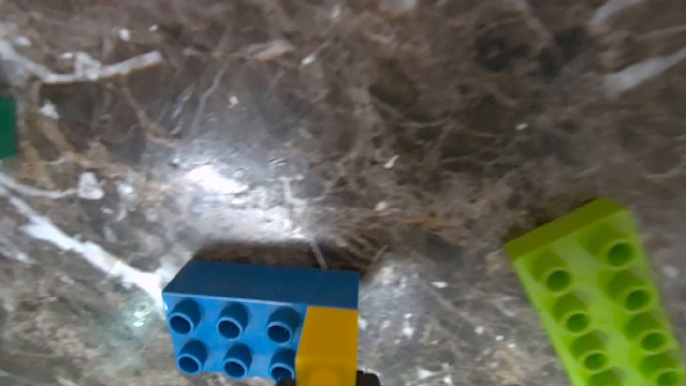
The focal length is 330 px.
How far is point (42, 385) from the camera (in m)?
0.164
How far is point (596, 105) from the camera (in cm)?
8.8
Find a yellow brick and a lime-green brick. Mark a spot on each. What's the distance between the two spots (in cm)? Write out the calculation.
Yellow brick: at (327, 352), depth ≈ 8.5 cm
Lime-green brick: at (581, 266), depth ≈ 9.5 cm
Difference in the image plane ≈ 7.7 cm
Depth difference = 9.5 - 8.5 = 1.0 cm
Total distance = √(difference in the image plane² + depth difference²) = √(7.7² + 1.0²) = 7.8 cm
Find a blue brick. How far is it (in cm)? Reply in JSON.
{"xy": [233, 306], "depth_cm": 10.4}
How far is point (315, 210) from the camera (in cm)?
10.9
